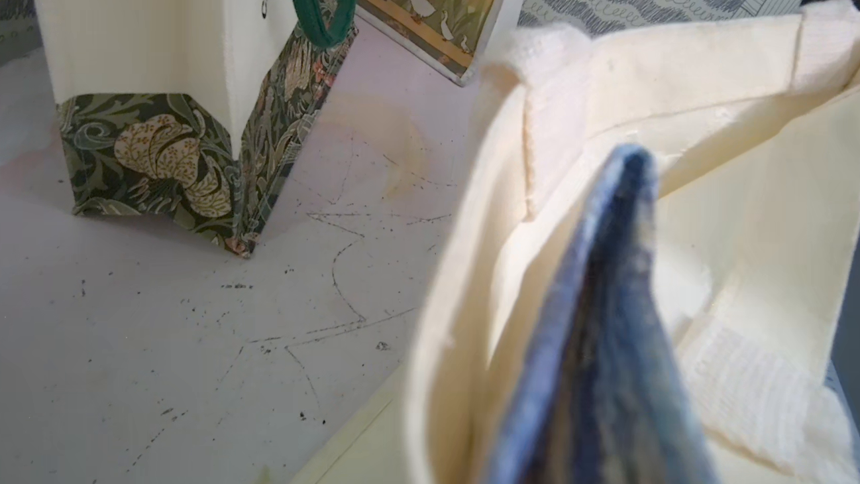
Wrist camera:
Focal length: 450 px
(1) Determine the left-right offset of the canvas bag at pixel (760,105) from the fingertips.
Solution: Right by 10.5 cm.
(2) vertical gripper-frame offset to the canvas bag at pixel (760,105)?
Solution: Up by 3.7 cm.
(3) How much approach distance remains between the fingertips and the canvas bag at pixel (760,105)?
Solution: Roughly 9.9 cm.
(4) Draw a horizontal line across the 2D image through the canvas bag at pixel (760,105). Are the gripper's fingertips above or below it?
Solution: Below.
